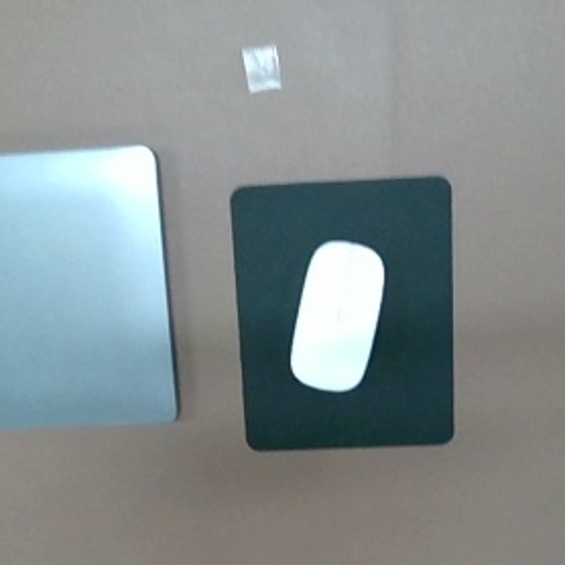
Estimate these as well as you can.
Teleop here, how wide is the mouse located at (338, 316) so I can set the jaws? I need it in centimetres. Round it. Approximately 6 centimetres
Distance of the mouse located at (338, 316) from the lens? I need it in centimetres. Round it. Approximately 60 centimetres
